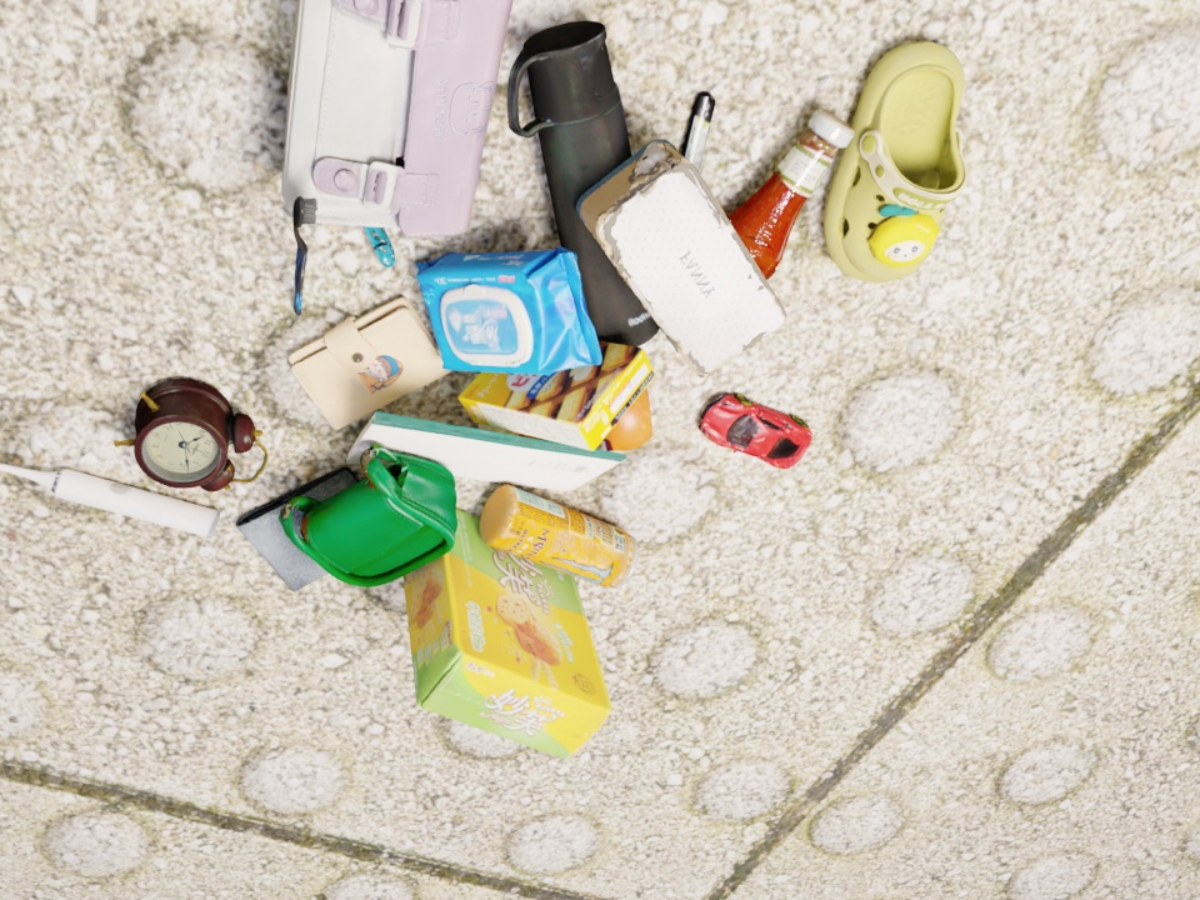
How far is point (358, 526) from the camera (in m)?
0.947
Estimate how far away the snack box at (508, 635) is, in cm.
101.5
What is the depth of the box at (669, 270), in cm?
84.7
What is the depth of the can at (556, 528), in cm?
105.7
